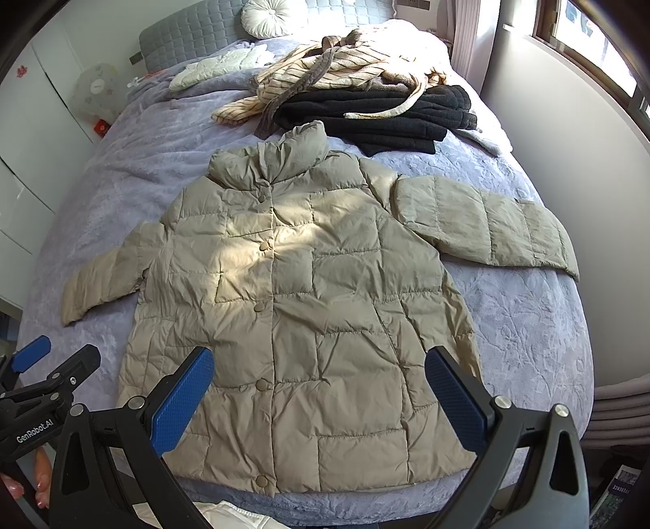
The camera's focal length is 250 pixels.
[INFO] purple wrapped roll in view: 0
[INFO] camera depth of the surface at <489, 284>: 33.1 cm
[INFO] the surface at <214, 248> depth estimate: 38.9 cm
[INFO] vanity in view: 0
[INFO] pixel of the folded black garment: <399, 130>
